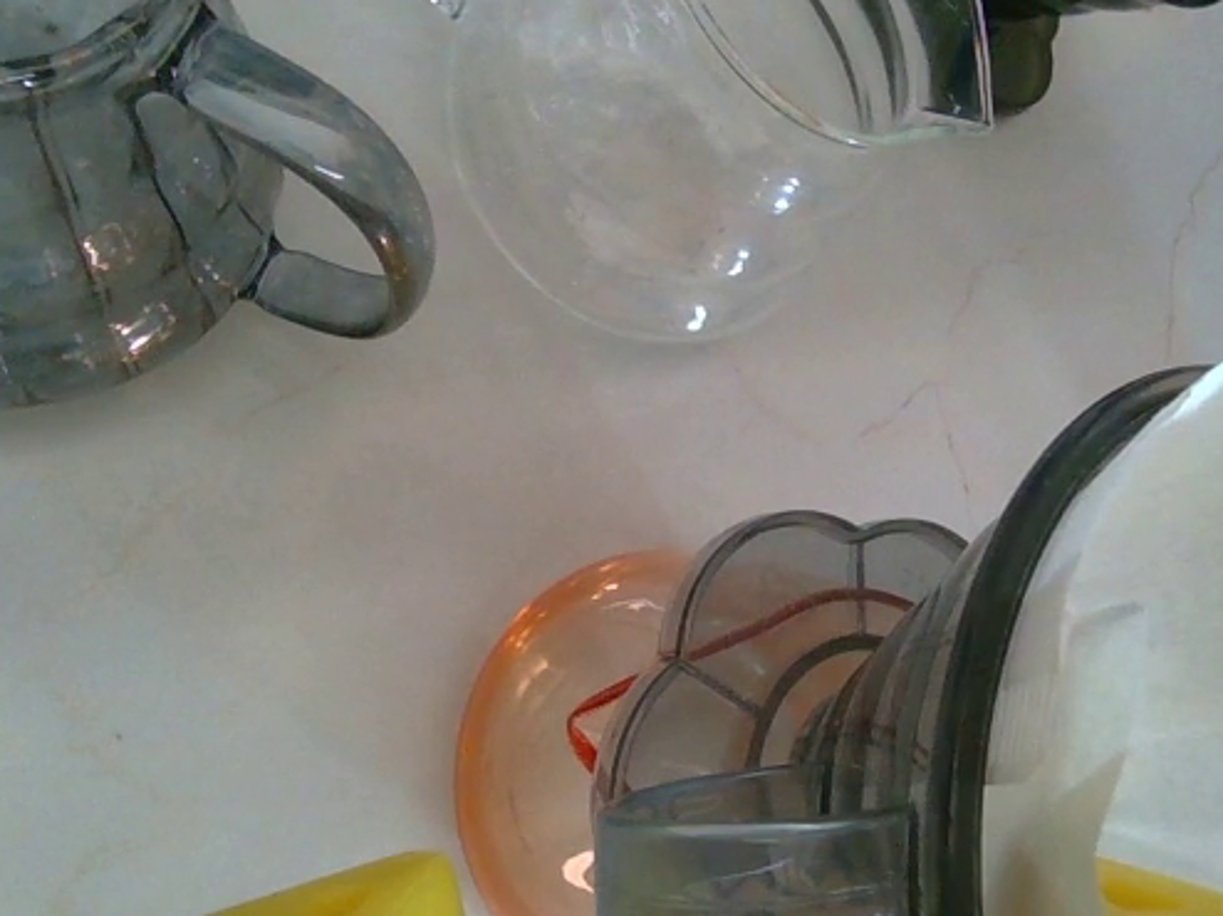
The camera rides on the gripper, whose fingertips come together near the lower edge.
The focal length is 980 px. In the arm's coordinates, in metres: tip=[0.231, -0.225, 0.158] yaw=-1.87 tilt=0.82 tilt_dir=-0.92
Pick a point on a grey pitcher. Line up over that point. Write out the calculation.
Grey pitcher: at (112, 132)
Spot straight below the gripper: (732, 900)
Gap right in the picture ≈ -0.062 m
Gap up in the picture ≈ 0.098 m
Picture right, in the arm's axes = (cos(yaw), sin(yaw)) = (cos(-1.87), sin(-1.87)) = (-0.295, -0.956)
Picture up, in the arm's axes = (-sin(yaw), cos(yaw)) = (0.956, -0.295)
Move = gap right × picture right + gap up × picture up = -0.062 × (-0.295, -0.956) + 0.098 × (0.956, -0.295) = (0.112, 0.030) m
Target = tip + move = (0.231, -0.225) + (0.112, 0.030) = (0.343, -0.195) m
Distance to move = √(0.112² + 0.030²) = 0.116 m
Lined up before moving (within 0.02 m)? 0.116 ≥ 0.02, so no
